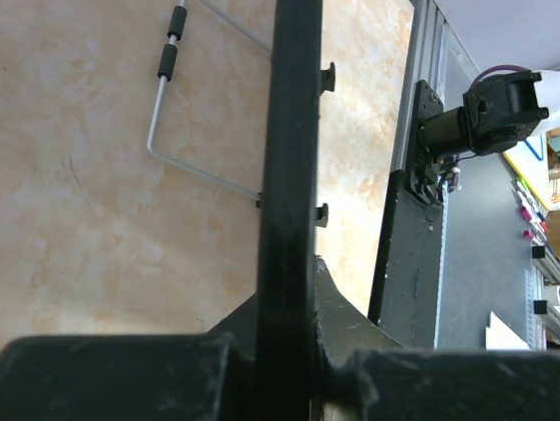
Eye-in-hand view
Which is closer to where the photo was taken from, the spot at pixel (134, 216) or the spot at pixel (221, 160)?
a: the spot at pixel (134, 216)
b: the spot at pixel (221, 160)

a

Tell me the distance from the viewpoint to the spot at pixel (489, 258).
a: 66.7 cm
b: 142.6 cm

a

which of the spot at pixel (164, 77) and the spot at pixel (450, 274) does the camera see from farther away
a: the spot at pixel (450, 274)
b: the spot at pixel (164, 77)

a

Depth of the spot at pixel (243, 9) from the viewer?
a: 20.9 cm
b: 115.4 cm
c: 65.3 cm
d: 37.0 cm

d

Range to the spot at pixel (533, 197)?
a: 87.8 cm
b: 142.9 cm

a

